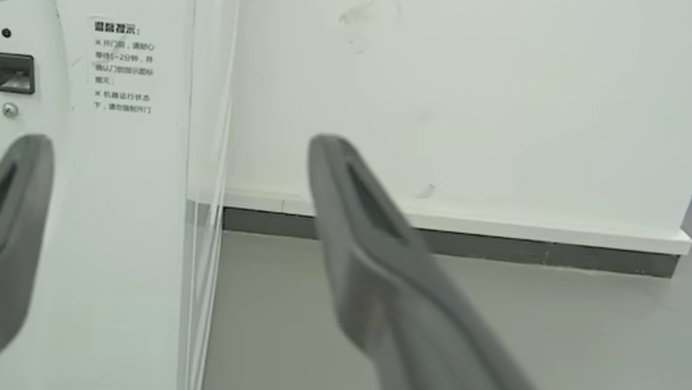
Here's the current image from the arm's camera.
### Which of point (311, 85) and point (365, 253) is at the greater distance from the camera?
point (311, 85)

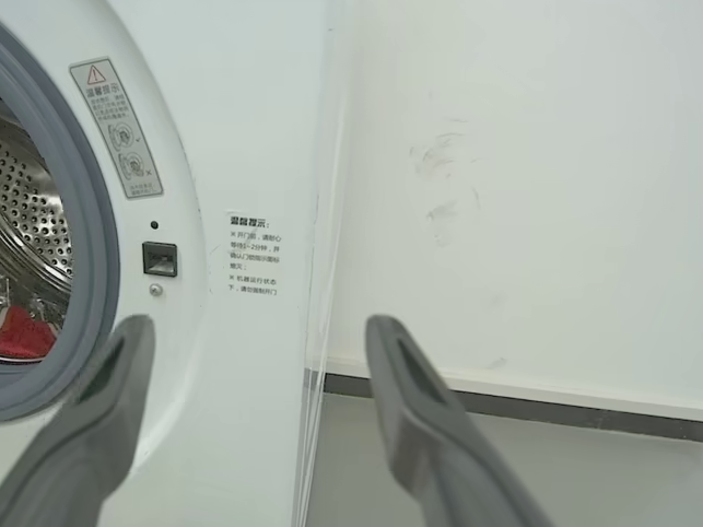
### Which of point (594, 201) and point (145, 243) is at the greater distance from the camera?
point (594, 201)

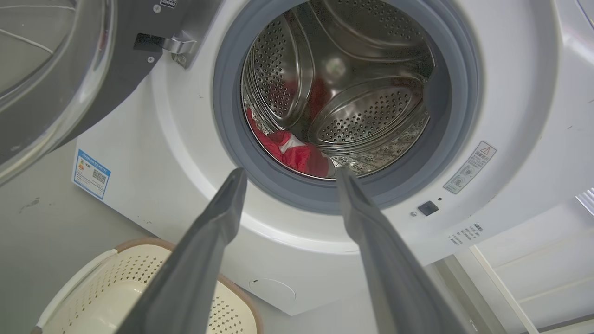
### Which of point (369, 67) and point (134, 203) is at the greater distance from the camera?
point (369, 67)

